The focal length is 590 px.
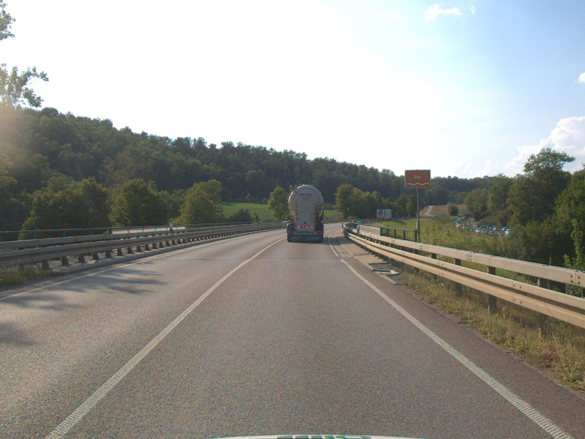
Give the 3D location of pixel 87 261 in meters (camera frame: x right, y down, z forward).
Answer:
(-6.57, 1.29, 18.90)

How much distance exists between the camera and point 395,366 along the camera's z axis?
6.24 metres

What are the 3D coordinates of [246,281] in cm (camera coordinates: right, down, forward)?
(-109, 141, 1412)

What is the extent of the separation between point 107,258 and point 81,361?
570 inches

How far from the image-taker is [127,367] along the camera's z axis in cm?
598

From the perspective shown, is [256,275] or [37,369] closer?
[37,369]

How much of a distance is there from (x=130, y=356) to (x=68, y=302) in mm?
4571

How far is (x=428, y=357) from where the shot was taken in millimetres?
6536

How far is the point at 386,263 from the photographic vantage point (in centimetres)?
2001

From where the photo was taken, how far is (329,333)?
781 centimetres

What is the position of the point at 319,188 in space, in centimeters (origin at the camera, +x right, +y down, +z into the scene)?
(182, -203, 4034)

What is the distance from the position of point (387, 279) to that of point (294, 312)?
5.97 m

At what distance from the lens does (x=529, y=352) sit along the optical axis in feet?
22.5

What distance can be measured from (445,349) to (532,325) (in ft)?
7.96

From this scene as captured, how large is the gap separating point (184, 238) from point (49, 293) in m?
23.6

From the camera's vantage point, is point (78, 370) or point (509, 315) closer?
point (78, 370)

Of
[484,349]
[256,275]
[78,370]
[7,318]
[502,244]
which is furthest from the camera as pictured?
[502,244]

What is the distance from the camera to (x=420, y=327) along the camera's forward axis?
8408 millimetres

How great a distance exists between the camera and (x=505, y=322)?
8.56m

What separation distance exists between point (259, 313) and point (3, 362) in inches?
165

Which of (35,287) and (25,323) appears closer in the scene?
(25,323)

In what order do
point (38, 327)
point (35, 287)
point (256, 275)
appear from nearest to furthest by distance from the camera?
point (38, 327)
point (35, 287)
point (256, 275)

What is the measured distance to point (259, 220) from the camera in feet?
232
